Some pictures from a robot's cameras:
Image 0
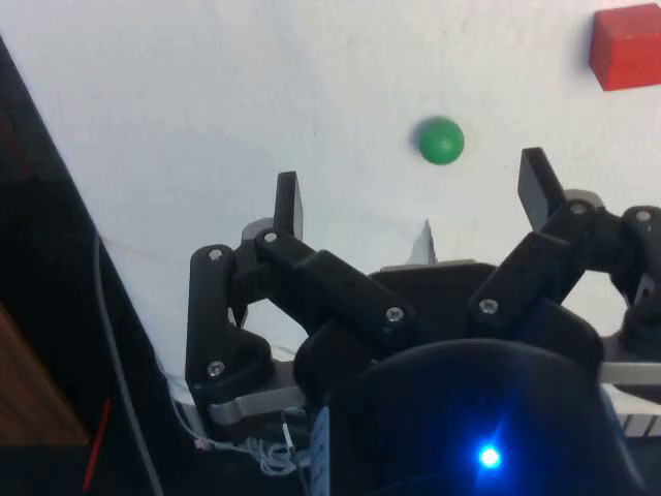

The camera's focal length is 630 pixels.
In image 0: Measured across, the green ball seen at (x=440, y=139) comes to 4 centimetres.
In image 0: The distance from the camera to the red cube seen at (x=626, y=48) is 50 centimetres.
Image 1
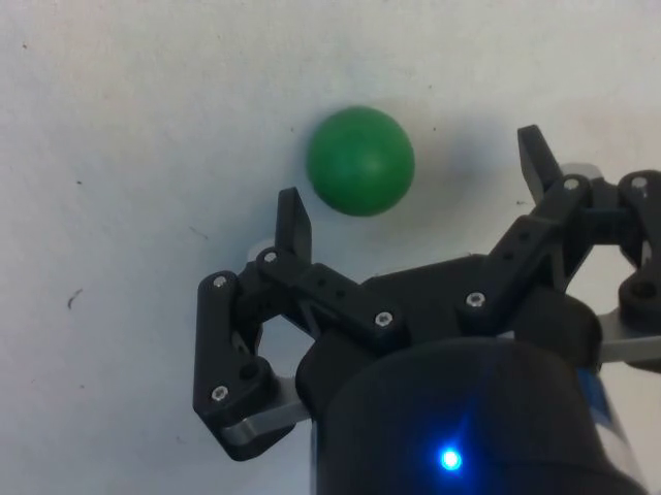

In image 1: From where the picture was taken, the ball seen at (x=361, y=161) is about 24 centimetres away.
